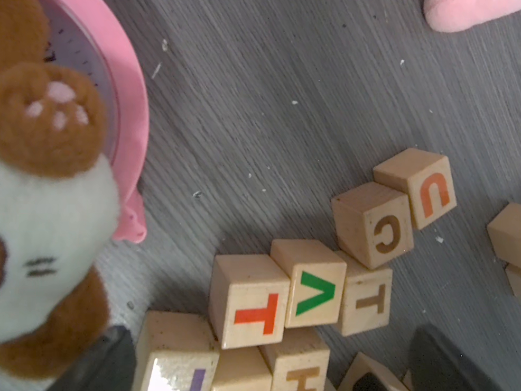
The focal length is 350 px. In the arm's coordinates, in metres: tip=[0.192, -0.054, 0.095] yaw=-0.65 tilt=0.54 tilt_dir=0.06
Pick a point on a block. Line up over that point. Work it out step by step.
Block: at (250, 284)
Spot straight below the gripper: (192, 238)
Offset right in the image ≈ 0.018 m
Offset up in the image ≈ -0.012 m
Image right, in the arm's axes = (cos(yaw), sin(yaw)) = (cos(-0.65), sin(-0.65)) = (0.796, -0.605)
Image up, in the arm's axes = (-sin(yaw), cos(yaw)) = (0.605, 0.796)
Move = offset right × image right + offset up × image up = 0.018 × (0.796, -0.605) + (-0.012) × (0.605, 0.796) = (0.007, -0.020) m
New position = tip + move = (0.192, -0.054) + (0.007, -0.020) = (0.199, -0.074) m
Length of the move = √(0.007² + (-0.020)²) = 0.021 m
Lined up before the move (within 0.02 m)? 0.021 ≥ 0.02, so no
